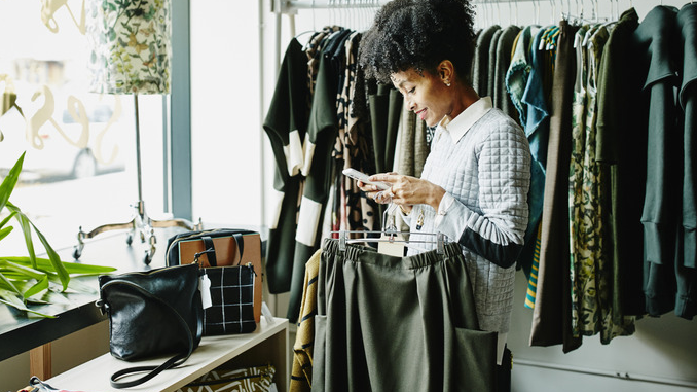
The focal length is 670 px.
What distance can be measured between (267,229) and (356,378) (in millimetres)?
1371

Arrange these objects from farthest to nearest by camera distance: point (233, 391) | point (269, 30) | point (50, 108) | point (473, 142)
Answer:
point (269, 30) → point (50, 108) → point (233, 391) → point (473, 142)

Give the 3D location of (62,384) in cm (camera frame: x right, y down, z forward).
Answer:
(-65, 43, 151)

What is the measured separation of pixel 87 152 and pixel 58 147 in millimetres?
168

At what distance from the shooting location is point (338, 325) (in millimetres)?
1476

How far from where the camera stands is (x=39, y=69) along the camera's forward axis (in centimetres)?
215

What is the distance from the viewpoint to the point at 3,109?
1994mm

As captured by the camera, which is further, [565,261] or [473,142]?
[565,261]

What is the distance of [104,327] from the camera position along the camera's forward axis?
210cm

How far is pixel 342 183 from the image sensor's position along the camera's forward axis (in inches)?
91.5

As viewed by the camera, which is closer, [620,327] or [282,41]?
[620,327]

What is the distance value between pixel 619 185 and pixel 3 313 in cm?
166

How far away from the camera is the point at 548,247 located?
6.51ft

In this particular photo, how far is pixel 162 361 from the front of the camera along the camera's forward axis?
162cm

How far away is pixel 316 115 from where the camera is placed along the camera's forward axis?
7.46 ft

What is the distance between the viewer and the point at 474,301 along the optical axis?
143cm

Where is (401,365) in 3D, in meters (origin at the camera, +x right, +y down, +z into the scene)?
(0.11, 0.36, 1.44)

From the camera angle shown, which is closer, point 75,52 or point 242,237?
point 242,237

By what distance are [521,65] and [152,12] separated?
1110mm

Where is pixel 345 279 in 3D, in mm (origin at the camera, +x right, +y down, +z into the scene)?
(-6, 183, 1470)

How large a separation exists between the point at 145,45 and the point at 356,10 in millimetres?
958

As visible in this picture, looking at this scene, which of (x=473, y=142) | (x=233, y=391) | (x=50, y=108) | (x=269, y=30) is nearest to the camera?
(x=473, y=142)

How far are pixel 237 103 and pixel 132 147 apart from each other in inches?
18.4
